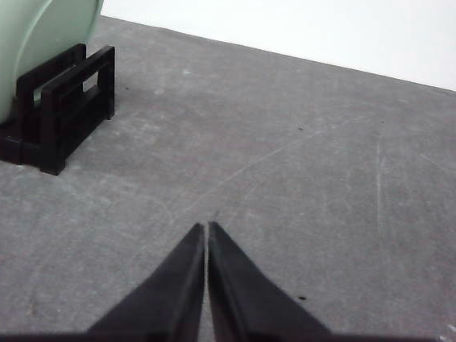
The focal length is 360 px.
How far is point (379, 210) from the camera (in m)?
0.343
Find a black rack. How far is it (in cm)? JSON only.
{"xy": [45, 132], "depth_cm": 29.1}
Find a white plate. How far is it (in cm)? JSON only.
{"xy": [22, 10], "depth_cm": 24.2}
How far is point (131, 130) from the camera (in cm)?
39.3
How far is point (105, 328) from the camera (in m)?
0.067
